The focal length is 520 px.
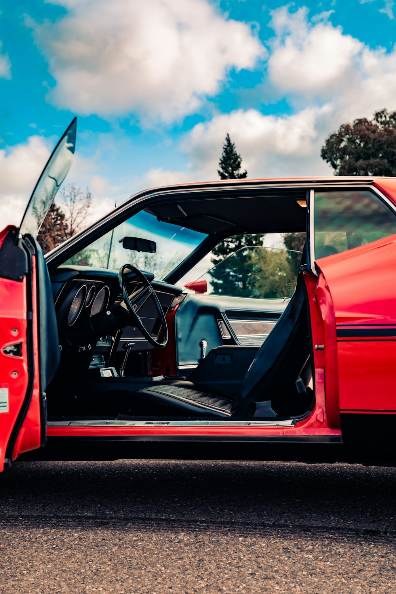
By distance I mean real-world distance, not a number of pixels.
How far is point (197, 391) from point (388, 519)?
131 centimetres

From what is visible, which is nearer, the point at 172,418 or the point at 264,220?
the point at 172,418

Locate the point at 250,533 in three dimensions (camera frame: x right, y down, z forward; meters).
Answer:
(0.23, 1.04, 2.29)

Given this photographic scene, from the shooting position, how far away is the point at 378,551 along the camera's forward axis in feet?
6.93

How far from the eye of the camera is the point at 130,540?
88.0 inches

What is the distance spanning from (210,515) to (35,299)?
1315 millimetres

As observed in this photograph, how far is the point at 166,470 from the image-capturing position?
11.0 ft

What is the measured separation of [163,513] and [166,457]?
33cm

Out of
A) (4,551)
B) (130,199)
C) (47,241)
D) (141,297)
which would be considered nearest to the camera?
(4,551)

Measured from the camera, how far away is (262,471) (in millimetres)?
3338

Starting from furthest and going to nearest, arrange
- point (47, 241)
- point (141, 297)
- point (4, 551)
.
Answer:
point (47, 241), point (141, 297), point (4, 551)

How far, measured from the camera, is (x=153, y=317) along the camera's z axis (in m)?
3.85

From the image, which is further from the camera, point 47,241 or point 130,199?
point 47,241

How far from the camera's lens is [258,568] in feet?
6.49

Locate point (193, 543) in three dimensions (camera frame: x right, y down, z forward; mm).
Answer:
(-21, 1040, 2207)

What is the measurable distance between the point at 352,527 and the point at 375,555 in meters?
0.29

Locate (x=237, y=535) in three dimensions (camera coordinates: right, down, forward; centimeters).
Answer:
(17, 104, 228)

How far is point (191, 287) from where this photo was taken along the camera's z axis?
4.00 meters

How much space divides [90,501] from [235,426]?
0.97 metres

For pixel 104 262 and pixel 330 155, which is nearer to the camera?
pixel 104 262

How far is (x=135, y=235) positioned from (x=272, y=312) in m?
1.37

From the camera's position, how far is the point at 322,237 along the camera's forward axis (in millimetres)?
2498

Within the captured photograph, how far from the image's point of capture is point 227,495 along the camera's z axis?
2809 mm
